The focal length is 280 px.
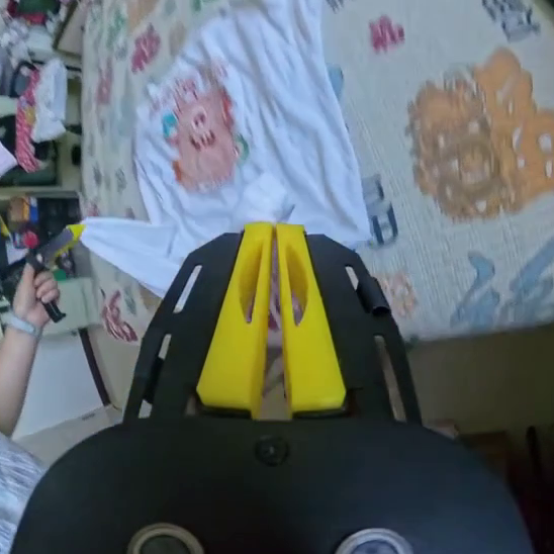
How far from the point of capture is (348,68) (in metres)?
0.288

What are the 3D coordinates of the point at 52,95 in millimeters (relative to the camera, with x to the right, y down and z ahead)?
(-1154, -855, 966)

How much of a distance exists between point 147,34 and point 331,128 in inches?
24.57

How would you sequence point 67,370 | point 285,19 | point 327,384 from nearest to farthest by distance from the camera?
point 327,384 → point 285,19 → point 67,370

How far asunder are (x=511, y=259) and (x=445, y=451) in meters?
0.298

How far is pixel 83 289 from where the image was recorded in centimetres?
214.2

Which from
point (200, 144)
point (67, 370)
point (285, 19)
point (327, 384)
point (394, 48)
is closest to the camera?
point (327, 384)

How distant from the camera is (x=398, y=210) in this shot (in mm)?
307

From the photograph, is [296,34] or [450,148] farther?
[296,34]

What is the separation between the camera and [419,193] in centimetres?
28.8

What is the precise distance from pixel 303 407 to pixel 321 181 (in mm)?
328

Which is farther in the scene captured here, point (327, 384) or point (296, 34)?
point (296, 34)

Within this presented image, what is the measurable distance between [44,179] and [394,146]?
2.691 meters

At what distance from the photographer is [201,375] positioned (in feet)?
0.220

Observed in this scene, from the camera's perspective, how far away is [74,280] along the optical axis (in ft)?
6.800

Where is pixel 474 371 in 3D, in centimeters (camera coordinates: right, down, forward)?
(58.4, 30.4, 71.7)

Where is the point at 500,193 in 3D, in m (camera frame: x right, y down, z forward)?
(0.238, -0.078, 0.235)

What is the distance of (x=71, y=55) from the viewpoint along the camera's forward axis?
1.183 meters

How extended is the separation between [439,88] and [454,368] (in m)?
0.795

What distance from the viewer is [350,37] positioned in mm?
273

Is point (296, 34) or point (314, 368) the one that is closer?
point (314, 368)

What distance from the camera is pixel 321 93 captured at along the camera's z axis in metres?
0.316

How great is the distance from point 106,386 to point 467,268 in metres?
3.357
